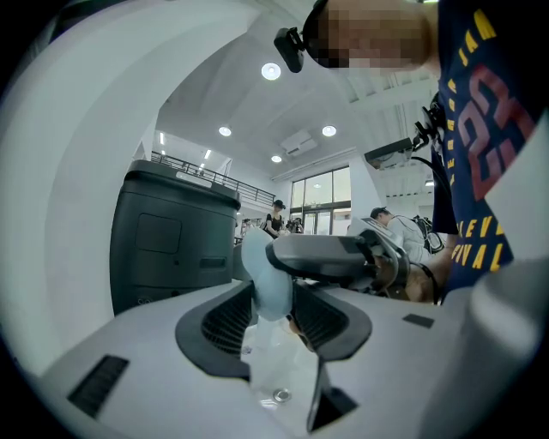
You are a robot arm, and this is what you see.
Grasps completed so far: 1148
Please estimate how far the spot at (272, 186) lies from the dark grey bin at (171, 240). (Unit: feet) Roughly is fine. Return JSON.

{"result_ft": 22}

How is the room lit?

Bright ceiling lights and daylight

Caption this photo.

A fisheye view from a gripper in a bright white room, with a person in a navy jersey close by.

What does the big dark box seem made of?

Dark plastic

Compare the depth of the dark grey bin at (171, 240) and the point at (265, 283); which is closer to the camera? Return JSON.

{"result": "point at (265, 283)"}

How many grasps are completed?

1148 grasps

